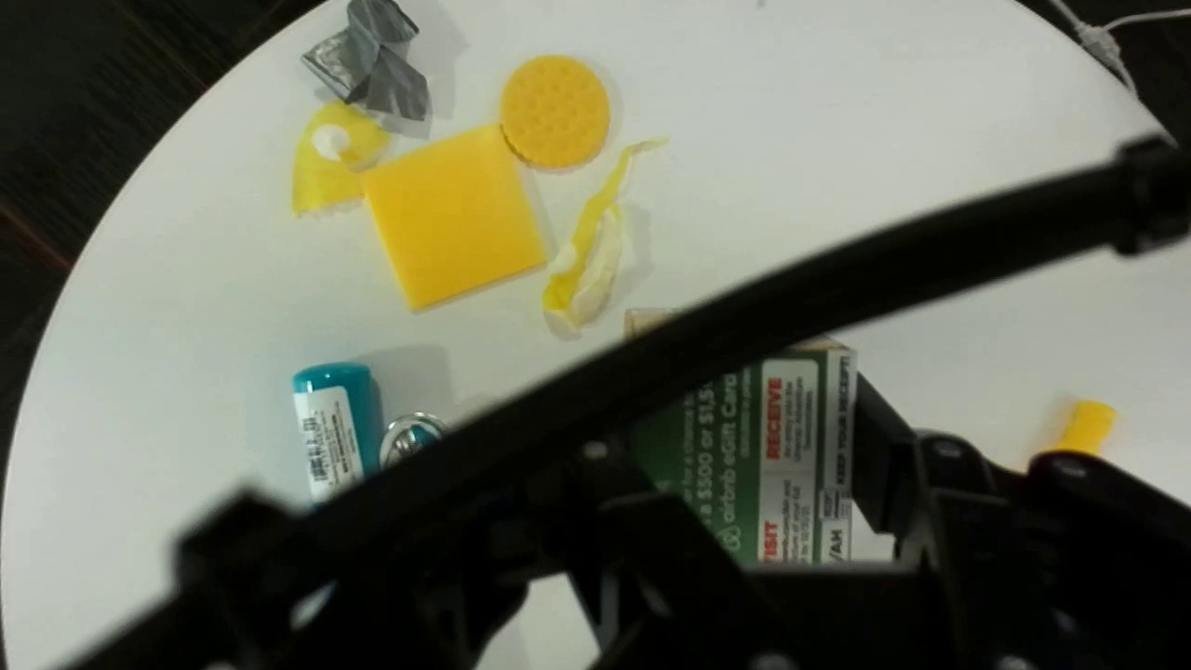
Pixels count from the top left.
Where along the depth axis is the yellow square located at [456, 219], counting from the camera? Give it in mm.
About 296 mm
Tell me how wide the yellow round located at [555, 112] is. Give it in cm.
About 4.8 cm
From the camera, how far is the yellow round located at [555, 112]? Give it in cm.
About 29.6 cm
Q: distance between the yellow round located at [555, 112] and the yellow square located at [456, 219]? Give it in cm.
About 6.3 cm
